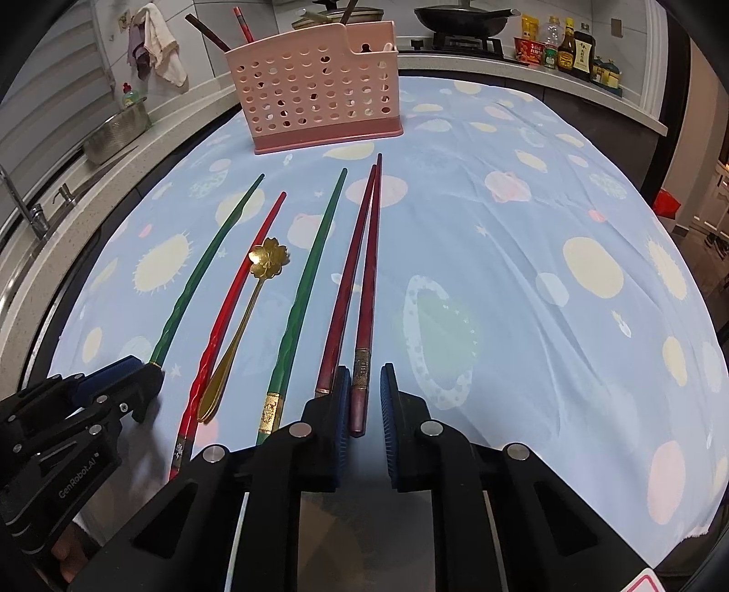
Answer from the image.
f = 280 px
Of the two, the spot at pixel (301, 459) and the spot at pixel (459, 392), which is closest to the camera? the spot at pixel (301, 459)
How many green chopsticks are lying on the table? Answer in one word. Two
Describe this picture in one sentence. A black gripper reaches over a table with a light blue patterned cloth, where red and green chopsticks and a gold spoon lie in front of a pink basket in a kitchen.
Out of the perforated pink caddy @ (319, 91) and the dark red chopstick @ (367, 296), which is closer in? the dark red chopstick
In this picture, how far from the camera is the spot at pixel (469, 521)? 0.043 metres
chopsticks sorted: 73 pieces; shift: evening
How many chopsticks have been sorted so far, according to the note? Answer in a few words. 73 pieces
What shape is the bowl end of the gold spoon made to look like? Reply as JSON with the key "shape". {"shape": "flower"}
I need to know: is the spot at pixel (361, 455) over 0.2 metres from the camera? no
